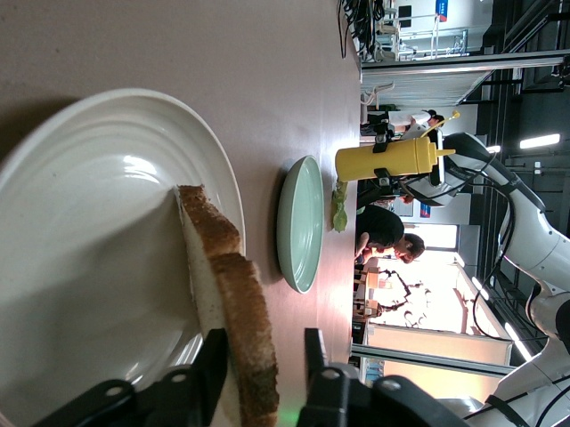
### From the camera's perspective, does the hand sit right or left of the plate at <301, 206>?
left

### Quick one: is the gripper right or left of the toast slice in the frame?
right

### Moving the toast slice so it sits at the plate at <301, 206>: farther from the camera, or closer to the camera?
farther

### The plate at <301, 206> won't move. To reach it, does the toast slice go up or down in the image?
up

